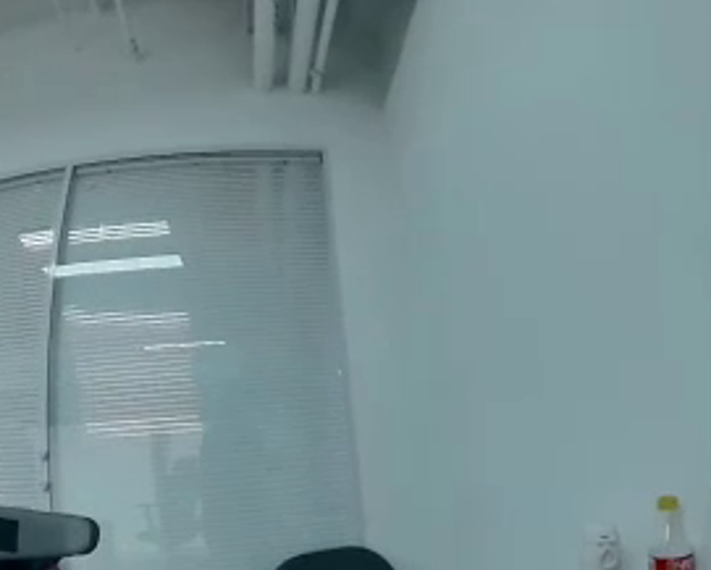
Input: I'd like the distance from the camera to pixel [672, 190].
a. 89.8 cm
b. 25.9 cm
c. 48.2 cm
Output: c
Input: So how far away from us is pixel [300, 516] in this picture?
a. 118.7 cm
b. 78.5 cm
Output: a
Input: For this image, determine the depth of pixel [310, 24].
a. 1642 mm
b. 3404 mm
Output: a
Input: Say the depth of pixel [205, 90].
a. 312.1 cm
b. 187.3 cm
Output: b
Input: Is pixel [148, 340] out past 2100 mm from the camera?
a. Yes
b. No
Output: b
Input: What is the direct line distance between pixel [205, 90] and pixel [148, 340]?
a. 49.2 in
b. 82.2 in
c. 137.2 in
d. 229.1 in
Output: a
